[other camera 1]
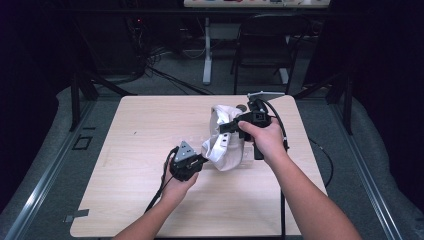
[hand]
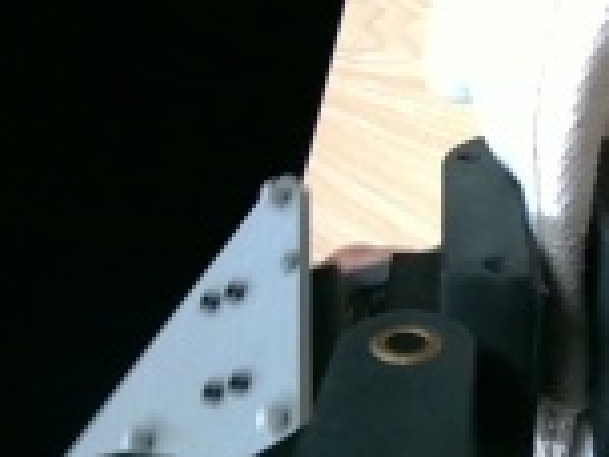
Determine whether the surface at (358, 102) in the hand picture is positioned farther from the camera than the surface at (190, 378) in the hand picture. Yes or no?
Yes.
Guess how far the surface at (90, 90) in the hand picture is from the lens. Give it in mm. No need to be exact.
1111
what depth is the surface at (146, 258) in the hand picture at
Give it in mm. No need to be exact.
1225
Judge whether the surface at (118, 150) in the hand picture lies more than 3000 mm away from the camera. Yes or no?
No.
